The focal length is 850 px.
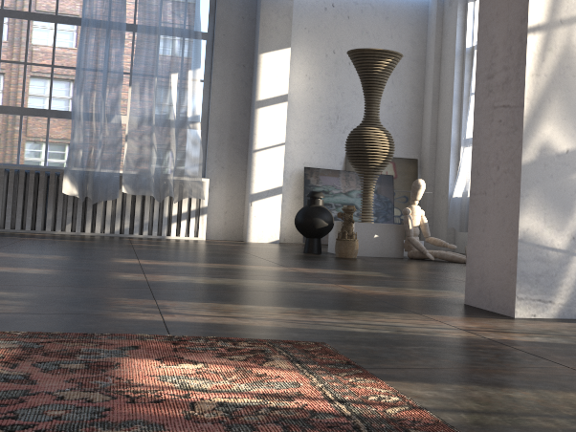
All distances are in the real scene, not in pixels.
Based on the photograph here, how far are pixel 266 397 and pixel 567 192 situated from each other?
2.36 meters

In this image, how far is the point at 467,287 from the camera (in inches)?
167

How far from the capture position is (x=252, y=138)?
1215 cm

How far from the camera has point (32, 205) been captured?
11.6 metres

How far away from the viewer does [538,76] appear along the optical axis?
3714 mm

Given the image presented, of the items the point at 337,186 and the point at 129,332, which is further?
the point at 337,186

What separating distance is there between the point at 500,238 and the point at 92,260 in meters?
3.50

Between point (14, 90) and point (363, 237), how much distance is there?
18.1 feet

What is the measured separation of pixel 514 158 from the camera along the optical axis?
12.4 ft

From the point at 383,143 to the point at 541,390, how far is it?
7507 mm

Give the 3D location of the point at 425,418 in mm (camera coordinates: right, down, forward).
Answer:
(282, 415, 1737)

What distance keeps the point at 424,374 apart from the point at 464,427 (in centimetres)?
57

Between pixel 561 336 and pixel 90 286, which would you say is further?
pixel 90 286

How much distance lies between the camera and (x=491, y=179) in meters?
4.01

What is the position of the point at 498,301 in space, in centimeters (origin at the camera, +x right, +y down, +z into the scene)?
(98, 40, 387)

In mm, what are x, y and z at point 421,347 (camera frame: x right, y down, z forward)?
(430, 424, 2719)

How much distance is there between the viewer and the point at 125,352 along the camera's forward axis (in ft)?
7.60

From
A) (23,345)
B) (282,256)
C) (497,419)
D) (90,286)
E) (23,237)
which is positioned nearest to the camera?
(497,419)

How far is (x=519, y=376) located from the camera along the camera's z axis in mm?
2260

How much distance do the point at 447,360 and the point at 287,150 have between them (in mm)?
10205

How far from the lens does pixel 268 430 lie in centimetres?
157

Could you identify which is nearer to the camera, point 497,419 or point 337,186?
point 497,419

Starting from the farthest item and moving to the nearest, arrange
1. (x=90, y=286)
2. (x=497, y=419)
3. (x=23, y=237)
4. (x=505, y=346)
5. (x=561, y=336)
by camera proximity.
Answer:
1. (x=23, y=237)
2. (x=90, y=286)
3. (x=561, y=336)
4. (x=505, y=346)
5. (x=497, y=419)
